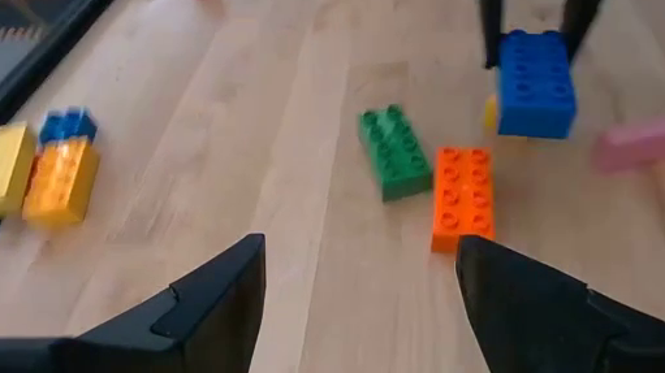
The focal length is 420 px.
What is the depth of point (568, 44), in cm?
21.8
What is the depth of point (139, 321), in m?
0.064
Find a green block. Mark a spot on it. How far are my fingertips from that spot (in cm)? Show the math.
Where the fingertips would meet: pixel (361, 261), depth ~ 11.0 cm
Green block: pixel (401, 165), depth ~ 25.7 cm
Forward = object depth - fingertip depth = 25.7 - 11.0 = 14.7 cm
Right of the fingertips ~ 3.8 cm
Down from the fingertips ~ -3.2 cm
Straight-line distance = sqrt(forward**2 + right**2 + down**2) = sqrt(14.7**2 + 3.8**2 + (-3.2)**2) = 15.5 cm
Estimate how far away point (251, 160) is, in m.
0.303
